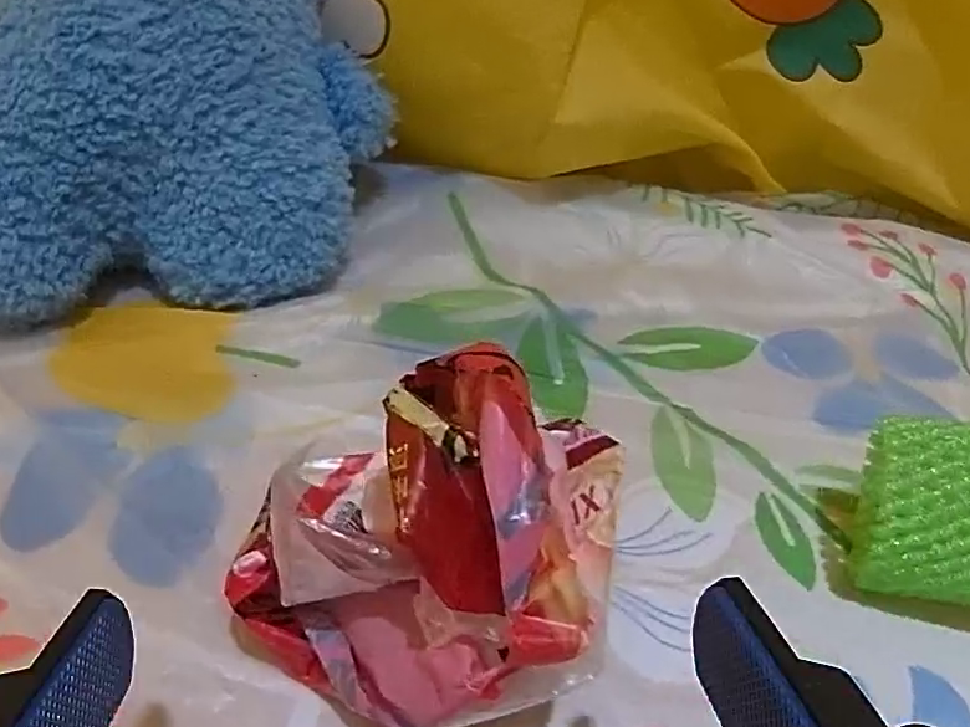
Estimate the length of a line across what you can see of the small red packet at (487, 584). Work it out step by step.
Physical size ~ 6.4 cm
Edges: (331, 457), (589, 668)
Apparent size = sqrt((589 - 331)**2 + (668 - 457)**2) = 333 px
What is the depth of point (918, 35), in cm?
29.6
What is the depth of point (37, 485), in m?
0.196
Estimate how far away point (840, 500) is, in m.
0.219
